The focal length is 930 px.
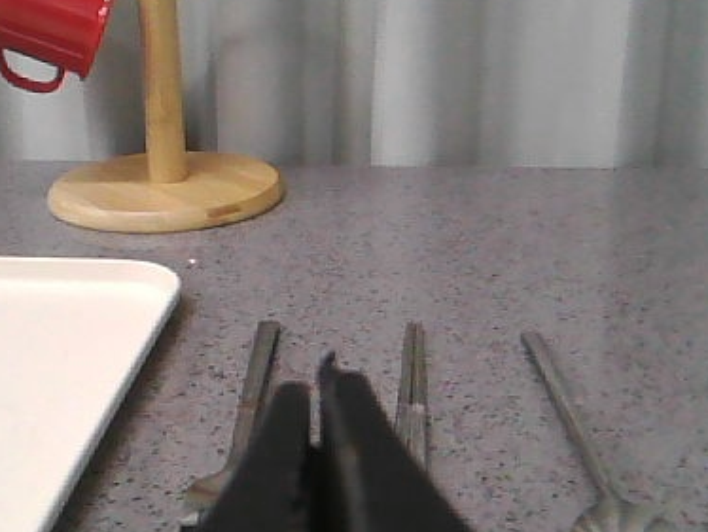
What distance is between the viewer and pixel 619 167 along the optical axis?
2.213ft

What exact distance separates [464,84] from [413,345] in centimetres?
31.0

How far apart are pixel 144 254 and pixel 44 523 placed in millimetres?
249

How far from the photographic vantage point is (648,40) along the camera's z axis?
64.3 centimetres

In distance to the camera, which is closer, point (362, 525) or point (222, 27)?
point (362, 525)

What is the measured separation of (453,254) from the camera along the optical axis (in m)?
0.511

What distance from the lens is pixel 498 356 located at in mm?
399

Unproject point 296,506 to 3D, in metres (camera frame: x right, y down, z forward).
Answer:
(-0.005, 0.022, 0.086)

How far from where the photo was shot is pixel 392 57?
0.648m

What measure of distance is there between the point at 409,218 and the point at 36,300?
226 mm

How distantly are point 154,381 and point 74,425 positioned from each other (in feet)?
0.138

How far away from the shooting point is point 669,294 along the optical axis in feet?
1.519

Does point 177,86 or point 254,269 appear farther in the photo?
point 177,86

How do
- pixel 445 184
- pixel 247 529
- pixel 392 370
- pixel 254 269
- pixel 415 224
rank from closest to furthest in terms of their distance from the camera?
pixel 247 529
pixel 392 370
pixel 254 269
pixel 415 224
pixel 445 184

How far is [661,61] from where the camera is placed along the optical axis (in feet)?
2.146

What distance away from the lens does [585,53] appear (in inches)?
25.44

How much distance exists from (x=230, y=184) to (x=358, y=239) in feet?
0.338

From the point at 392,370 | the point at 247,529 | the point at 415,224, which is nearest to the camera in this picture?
the point at 247,529

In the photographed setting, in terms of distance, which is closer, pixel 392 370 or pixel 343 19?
pixel 392 370

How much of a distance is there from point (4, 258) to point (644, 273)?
32.3 cm

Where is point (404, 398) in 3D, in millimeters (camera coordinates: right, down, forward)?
(19, 50, 361)

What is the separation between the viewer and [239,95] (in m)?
0.665

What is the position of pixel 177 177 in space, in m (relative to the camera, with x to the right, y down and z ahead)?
(-0.113, -0.057, 0.590)
